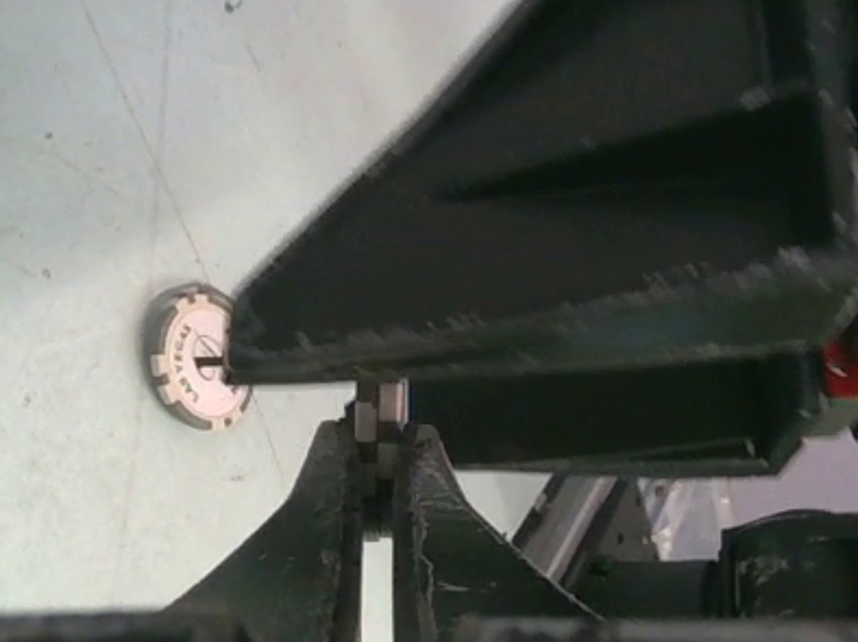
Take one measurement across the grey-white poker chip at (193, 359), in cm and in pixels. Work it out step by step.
Physical span ≈ 4.2 cm
Edge pixels: (177, 287), (209, 429)
Span in the image = √((209 − 177)² + (429 − 287)²) = 146 px
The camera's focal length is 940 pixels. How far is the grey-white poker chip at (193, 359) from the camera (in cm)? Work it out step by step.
Depth = focal length × physical span / span in the image = 940 × 4.2 / 146 = 27.0 cm
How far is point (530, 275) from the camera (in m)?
0.119
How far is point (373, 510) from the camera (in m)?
0.106
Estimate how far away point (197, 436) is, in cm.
27.5
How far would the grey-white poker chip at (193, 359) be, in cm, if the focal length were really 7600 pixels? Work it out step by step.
Depth = focal length × physical span / span in the image = 7600 × 4.2 / 146 = 218.6 cm
